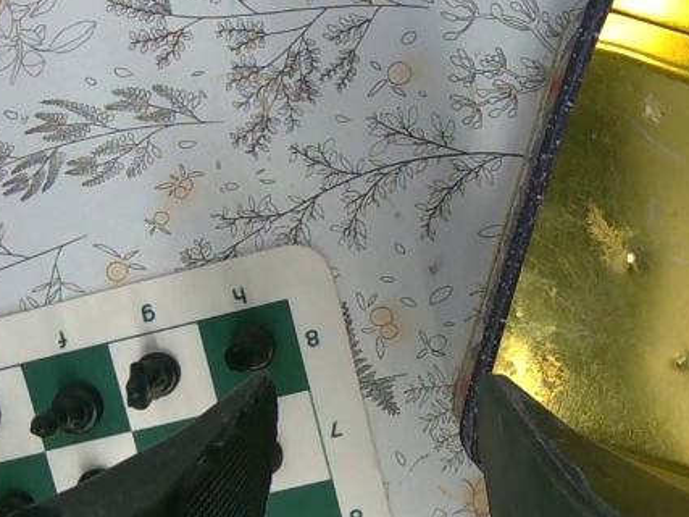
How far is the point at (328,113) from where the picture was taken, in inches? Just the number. 10.8
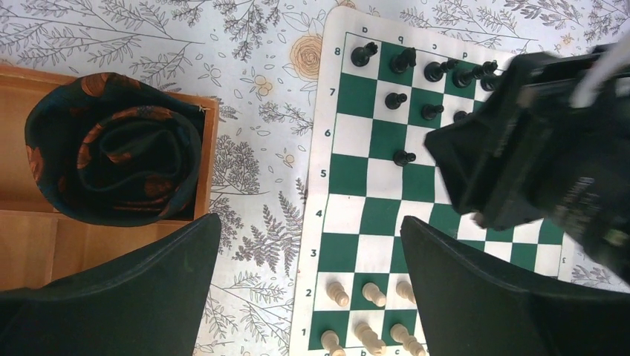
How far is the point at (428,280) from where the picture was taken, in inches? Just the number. 4.5
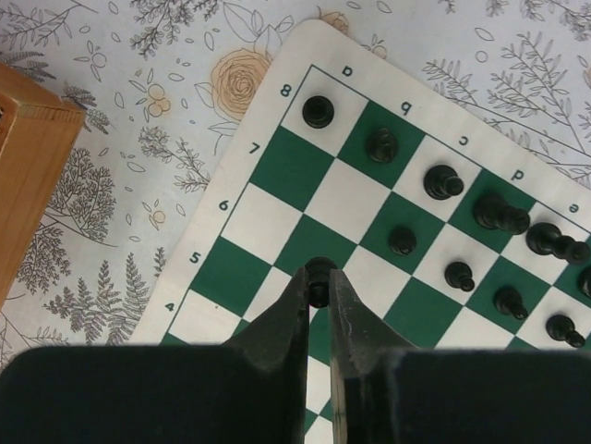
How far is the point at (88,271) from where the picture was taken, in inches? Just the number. 10.2
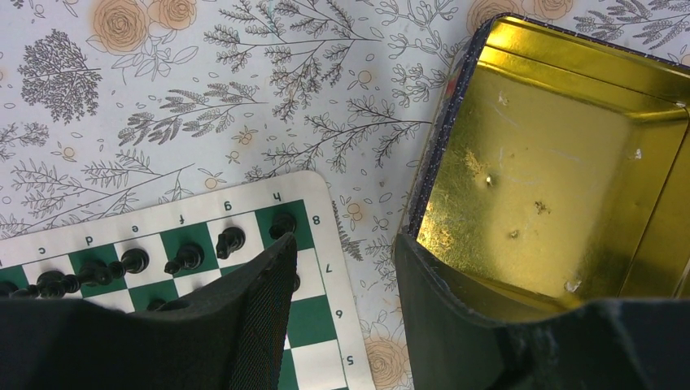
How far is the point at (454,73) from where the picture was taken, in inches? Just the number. 8.9
